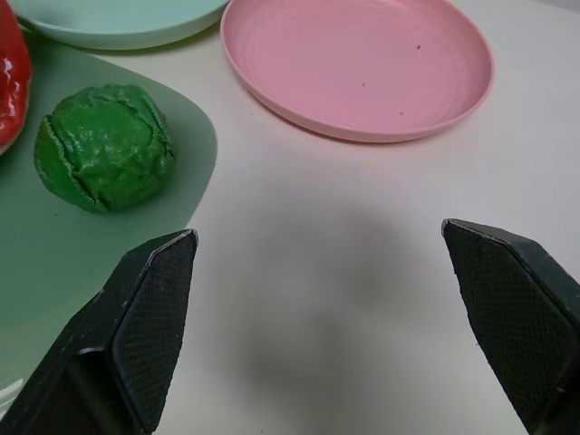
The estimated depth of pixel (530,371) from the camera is 6.7 cm.
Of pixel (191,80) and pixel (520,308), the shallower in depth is pixel (520,308).
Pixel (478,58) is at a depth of 25.9 cm.
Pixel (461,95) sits 24.5 cm from the camera.
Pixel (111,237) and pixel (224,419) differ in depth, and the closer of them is pixel (224,419).
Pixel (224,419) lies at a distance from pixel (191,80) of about 20.2 cm.
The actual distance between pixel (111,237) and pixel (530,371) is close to 16.7 cm.
